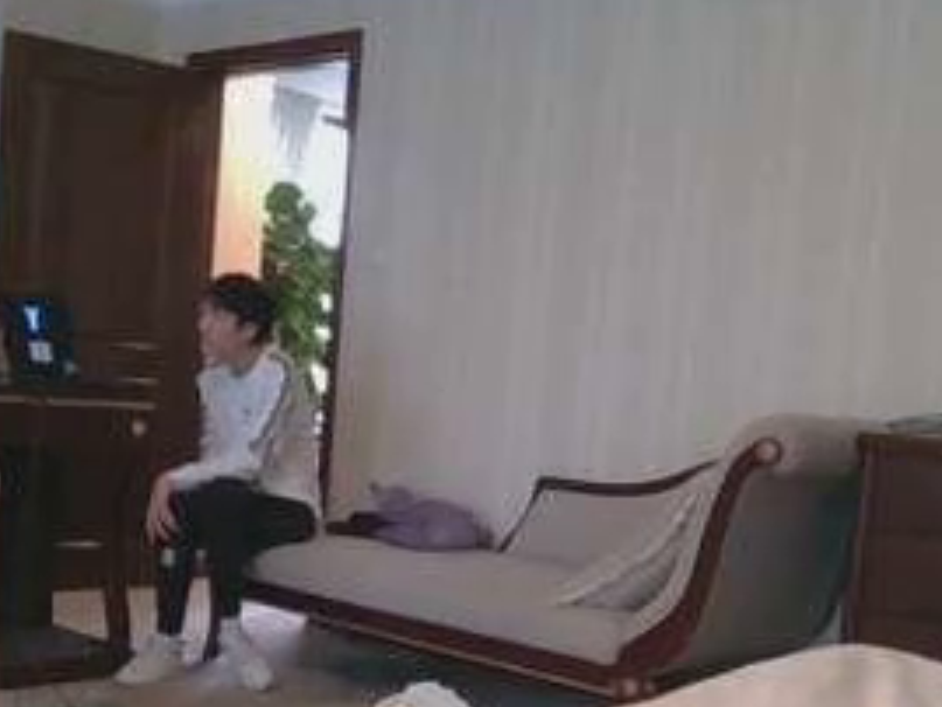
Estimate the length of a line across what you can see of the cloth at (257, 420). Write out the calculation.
True size ~ 40.2 cm
Endpoints: (246, 482), (271, 348)
Size in the image = sqrt((271 - 246)**2 + (482 - 348)**2) = 136 px
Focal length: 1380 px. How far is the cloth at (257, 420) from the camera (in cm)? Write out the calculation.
Depth = focal length * true size / size in the image = 1380 * 40.2 / 136 = 407.9 cm
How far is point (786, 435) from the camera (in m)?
3.03
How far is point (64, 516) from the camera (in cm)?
396.1
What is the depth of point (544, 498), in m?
4.23
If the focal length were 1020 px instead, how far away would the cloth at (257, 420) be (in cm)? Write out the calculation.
Depth = focal length * true size / size in the image = 1020 * 40.2 / 136 = 301.5 cm
